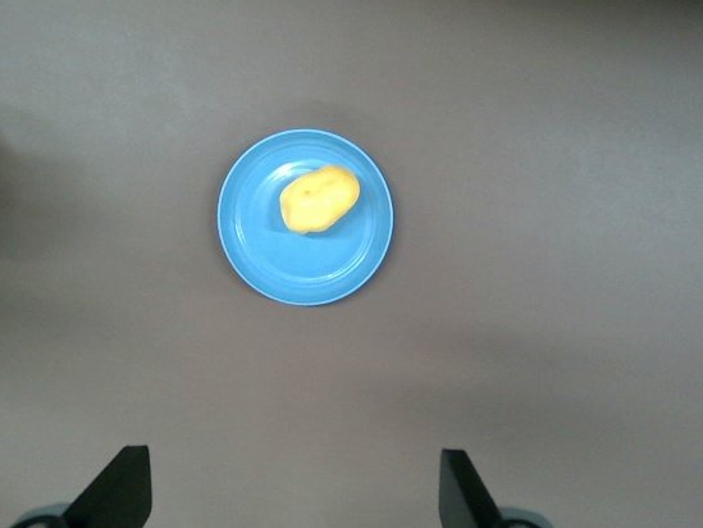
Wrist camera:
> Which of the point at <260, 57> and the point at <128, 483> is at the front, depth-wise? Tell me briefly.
That's the point at <128, 483>.
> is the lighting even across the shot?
not quite, there are soft shadowy patches here and there.
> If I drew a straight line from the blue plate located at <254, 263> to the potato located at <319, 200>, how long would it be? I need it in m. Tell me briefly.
My estimate is 0.116 m.
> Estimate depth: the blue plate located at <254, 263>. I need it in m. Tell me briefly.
I'd estimate 0.577 m.
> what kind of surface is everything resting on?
it's a plain, smooth-looking grey-brown surface.
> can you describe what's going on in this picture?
a lumpy yellow object that looks like a potato is sitting on a round blue plate, seen from above. the plate is on a plain greyish surface, and two dark gripper fingers poke in at the bottom edge. nothing is being held right now.
